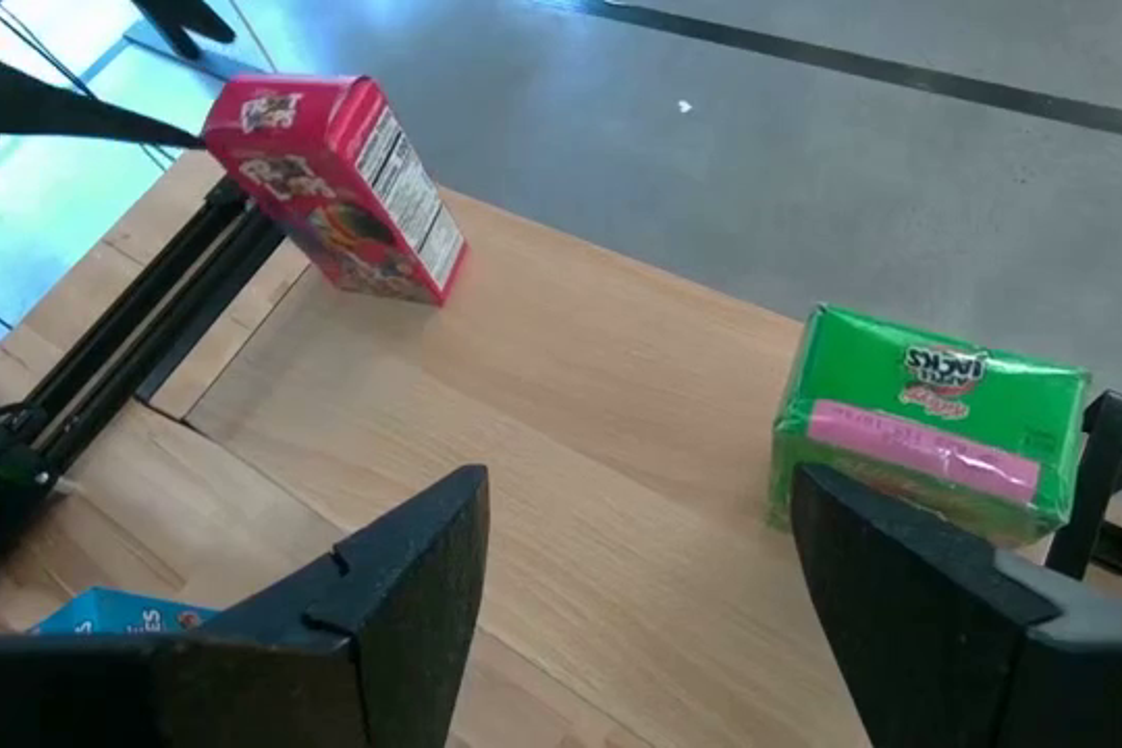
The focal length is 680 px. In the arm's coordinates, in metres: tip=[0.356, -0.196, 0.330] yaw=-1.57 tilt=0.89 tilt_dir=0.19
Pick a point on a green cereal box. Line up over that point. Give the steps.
Green cereal box: pixel (938, 416)
Where the gripper would land: (722, 644)
Offset right in the image ~ 0.066 m
Offset up in the image ~ 0.038 m
Image right, in the arm's axes = (cos(yaw), sin(yaw)) = (cos(-1.57), sin(-1.57)) = (0.001, -1.000)
Image up, in the arm's axes = (-sin(yaw), cos(yaw)) = (1.000, 0.001)
Move = offset right * image right + offset up * image up = 0.066 * (0.001, -1.000) + 0.038 * (1.000, 0.001) = (0.038, -0.066) m
Goal = tip + move = (0.356, -0.196) + (0.038, -0.066) = (0.394, -0.262) m
Distance to move = sqrt(0.038**2 + (-0.066)**2) = 0.076 m
Lined up to begin with (within 0.02 m)? 0.076 >= 0.02, so no
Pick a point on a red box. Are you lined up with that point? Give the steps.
Red box: pixel (302, 134)
Where the gripper would land: (722, 644)
Offset right in the image ~ -0.143 m
Offset up in the image ~ 0.183 m
Image right, in the arm's axes = (cos(yaw), sin(yaw)) = (cos(-1.57), sin(-1.57)) = (0.001, -1.000)
Image up, in the arm's axes = (-sin(yaw), cos(yaw)) = (1.000, 0.001)
Move = offset right * image right + offset up * image up = -0.143 * (0.001, -1.000) + 0.183 * (1.000, 0.001) = (0.183, 0.143) m
Goal = tip + move = (0.356, -0.196) + (0.183, 0.143) = (0.539, -0.053) m
Distance to move = sqrt(0.183**2 + 0.143**2) = 0.232 m
Lined up (within 0.02 m)? 0.232 >= 0.02, so no
